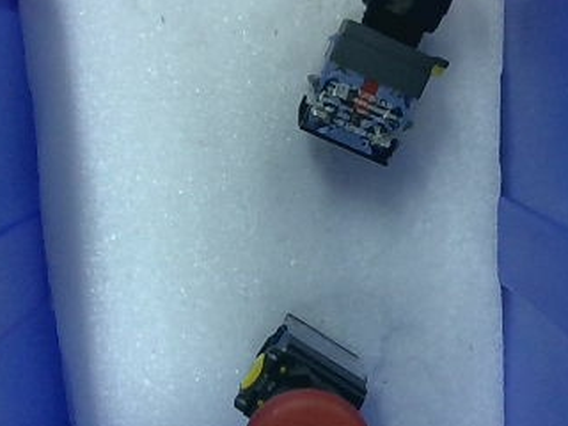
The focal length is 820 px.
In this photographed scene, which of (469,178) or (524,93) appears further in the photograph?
(469,178)

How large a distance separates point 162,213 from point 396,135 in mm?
90

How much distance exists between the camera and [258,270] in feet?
0.99

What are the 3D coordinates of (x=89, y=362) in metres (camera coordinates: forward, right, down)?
(0.307, -0.071, 0.055)

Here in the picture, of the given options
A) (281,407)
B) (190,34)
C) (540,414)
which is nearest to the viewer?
(281,407)

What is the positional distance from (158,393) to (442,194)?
128 millimetres

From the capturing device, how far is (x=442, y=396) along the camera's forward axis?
311 millimetres

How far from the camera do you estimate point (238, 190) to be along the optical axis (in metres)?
0.30

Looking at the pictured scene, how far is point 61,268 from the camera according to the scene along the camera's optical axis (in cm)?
30.2

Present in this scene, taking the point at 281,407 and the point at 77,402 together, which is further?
the point at 77,402

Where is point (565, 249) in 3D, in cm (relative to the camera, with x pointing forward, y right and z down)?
(23.4, 8.1, 1.1)

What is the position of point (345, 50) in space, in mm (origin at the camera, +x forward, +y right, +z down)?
(263, 20, -52)

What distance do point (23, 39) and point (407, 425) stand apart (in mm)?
199

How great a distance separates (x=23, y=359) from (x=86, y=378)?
0.03 m

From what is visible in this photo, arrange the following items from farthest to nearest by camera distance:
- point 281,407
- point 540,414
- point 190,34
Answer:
point 190,34 → point 540,414 → point 281,407

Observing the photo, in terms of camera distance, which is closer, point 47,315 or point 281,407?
point 281,407

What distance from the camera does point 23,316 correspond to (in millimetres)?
282

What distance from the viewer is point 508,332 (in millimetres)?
301

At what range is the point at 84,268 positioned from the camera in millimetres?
302

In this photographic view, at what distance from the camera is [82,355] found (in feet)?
1.01

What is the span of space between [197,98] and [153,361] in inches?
3.85

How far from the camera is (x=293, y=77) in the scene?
29.3 centimetres

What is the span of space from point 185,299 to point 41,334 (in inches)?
2.04
